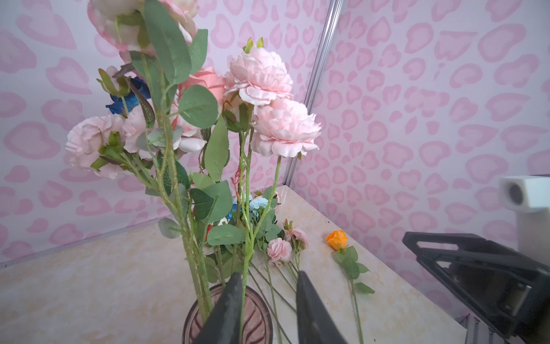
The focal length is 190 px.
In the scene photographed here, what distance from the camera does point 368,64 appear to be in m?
0.65

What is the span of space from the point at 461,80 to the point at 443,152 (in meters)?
0.18

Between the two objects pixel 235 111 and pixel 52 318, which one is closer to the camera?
pixel 235 111

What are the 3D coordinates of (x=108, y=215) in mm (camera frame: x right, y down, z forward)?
(-434, 110, 523)

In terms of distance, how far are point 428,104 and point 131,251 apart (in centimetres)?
89.7

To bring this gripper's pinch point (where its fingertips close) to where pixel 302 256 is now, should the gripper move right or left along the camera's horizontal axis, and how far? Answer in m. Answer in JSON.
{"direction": "right", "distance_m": 0.107}

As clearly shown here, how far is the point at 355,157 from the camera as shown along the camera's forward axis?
2.407 ft

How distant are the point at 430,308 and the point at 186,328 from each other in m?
0.67

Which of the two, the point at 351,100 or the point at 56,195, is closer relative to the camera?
the point at 56,195

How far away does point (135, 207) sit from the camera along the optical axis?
1.839ft

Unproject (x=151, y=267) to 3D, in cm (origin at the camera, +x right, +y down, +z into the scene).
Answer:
(-28.2, 21.7, 46.6)

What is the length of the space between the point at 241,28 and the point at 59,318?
726 mm

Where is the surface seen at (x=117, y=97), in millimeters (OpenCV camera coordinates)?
(-189, -88, 241)

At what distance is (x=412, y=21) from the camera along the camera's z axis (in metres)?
0.55

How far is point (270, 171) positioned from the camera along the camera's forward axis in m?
0.88

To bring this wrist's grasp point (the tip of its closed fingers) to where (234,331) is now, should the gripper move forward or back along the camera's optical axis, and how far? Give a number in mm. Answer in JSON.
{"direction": "back", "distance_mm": 22}

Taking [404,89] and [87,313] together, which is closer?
[87,313]

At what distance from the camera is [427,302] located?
55.1 cm

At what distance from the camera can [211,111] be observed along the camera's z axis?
0.15m

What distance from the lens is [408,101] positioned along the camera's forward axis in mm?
587

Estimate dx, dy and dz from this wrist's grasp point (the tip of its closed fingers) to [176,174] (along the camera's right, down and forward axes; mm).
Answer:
(-84, -48, 85)

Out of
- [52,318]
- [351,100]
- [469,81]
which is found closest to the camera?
[52,318]

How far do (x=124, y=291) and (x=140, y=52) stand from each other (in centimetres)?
45.7

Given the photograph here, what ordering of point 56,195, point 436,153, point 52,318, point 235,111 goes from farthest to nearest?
point 436,153 → point 56,195 → point 52,318 → point 235,111

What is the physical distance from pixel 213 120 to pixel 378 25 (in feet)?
2.38

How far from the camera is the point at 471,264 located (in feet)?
0.59

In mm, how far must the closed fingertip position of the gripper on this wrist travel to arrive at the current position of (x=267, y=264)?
469
